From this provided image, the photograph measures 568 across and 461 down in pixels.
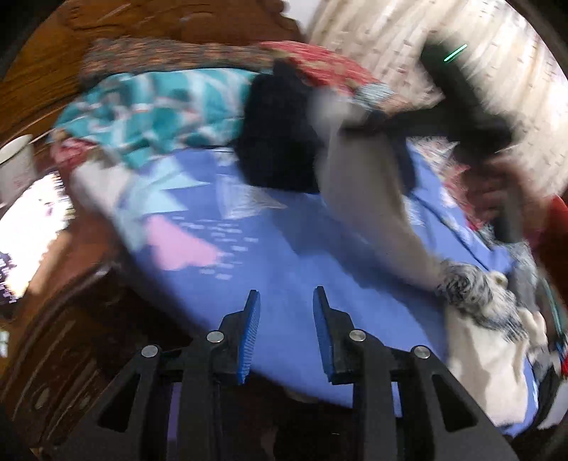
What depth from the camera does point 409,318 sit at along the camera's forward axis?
27.8 cm

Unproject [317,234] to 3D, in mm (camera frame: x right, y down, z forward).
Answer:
(50, -10, 329)

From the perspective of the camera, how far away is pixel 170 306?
0.672 ft

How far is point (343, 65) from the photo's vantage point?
608 mm

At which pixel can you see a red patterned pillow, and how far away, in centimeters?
[319,64], 58.0 centimeters

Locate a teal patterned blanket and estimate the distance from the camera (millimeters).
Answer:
(159, 106), 233 millimeters

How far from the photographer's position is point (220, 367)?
6.4 centimetres

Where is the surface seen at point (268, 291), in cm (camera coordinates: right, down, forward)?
(-1.8, 5.7, 24.4)

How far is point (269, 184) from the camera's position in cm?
30.3

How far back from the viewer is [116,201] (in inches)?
9.14

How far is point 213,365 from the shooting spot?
63mm

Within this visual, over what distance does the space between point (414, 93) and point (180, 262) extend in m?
1.48

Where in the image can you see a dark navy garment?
[277, 138]

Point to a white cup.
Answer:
(15, 166)

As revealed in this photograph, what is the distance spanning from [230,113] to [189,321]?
0.32 metres

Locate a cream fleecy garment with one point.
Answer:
[373,198]

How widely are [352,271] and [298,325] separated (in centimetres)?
12.5

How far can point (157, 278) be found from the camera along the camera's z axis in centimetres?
20.8

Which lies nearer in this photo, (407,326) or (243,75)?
(407,326)

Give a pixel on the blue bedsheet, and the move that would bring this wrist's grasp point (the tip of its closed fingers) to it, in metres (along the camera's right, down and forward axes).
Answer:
(284,255), offset (0.000, -0.016, 0.152)

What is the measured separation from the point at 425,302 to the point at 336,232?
201 millimetres

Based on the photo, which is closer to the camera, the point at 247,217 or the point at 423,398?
the point at 423,398

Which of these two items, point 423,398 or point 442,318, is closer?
point 423,398
